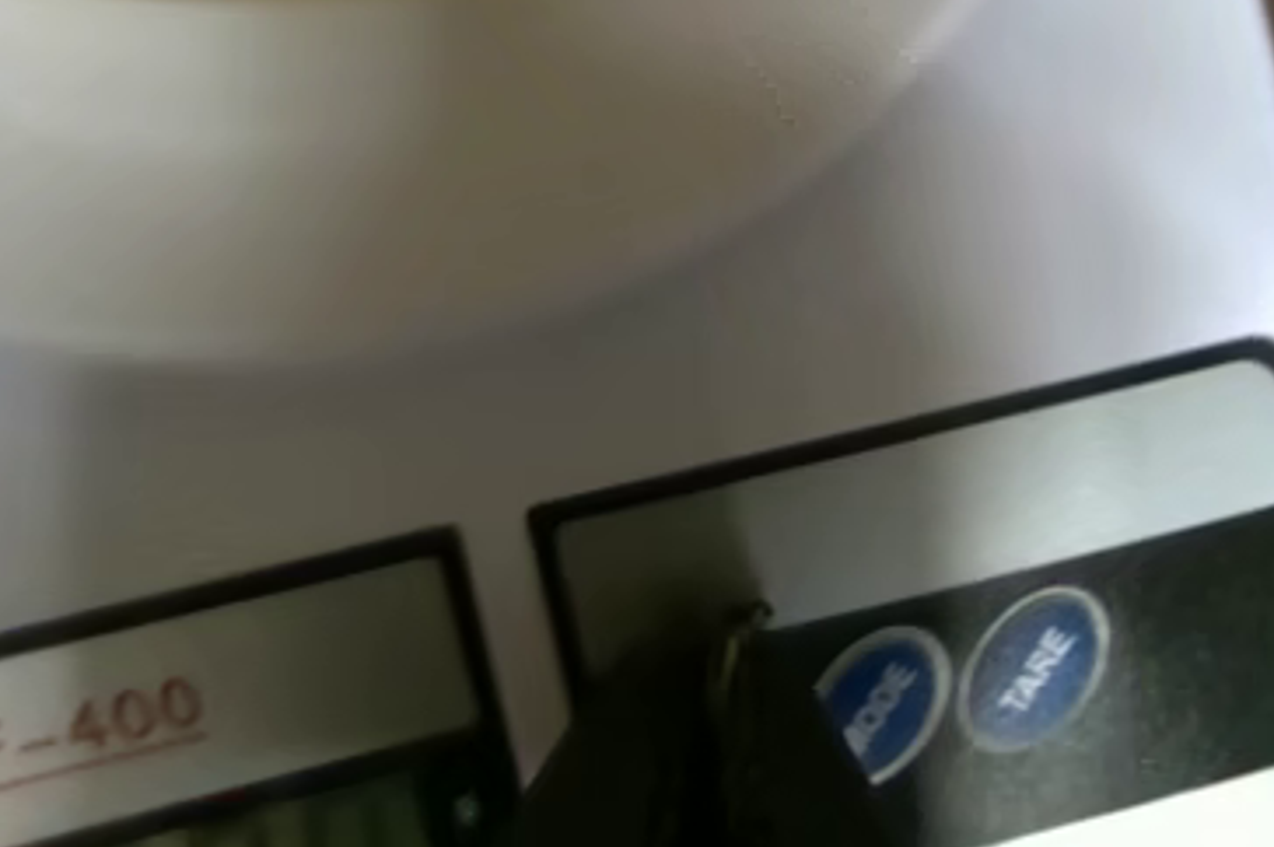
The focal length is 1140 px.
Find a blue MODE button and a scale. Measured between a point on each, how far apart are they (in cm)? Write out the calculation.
Blue MODE button: at (883, 684), depth ≈ 9.7 cm
Scale: at (152, 631), depth ≈ 8.9 cm
Offset in the image plane ≈ 5.9 cm
Depth offset = 9.7 - 8.9 = 0.8 cm
Total distance = √(offset in the image plane² + depth offset²) = √(5.9² + 0.8²) = 6.0 cm
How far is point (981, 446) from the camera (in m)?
0.10
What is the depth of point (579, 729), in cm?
7.6
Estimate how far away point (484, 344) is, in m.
0.09
